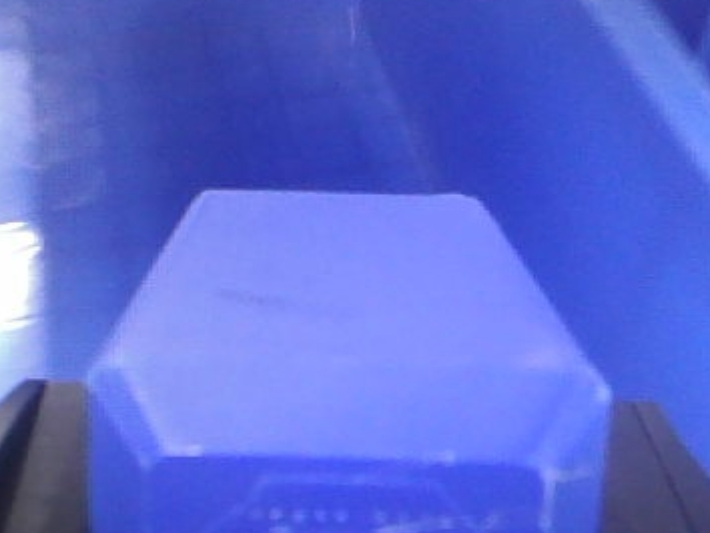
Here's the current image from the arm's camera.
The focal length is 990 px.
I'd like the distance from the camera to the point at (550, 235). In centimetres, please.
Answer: It's roughly 35.2 centimetres from the lens.
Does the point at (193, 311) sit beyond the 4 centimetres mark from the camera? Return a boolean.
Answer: true
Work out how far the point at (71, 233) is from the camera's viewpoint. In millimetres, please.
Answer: It's about 452 millimetres away.
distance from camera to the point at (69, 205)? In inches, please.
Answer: About 18.2 inches.
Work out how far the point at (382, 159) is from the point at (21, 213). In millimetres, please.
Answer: About 175 millimetres apart.
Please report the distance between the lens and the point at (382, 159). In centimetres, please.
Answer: About 48.6 centimetres.
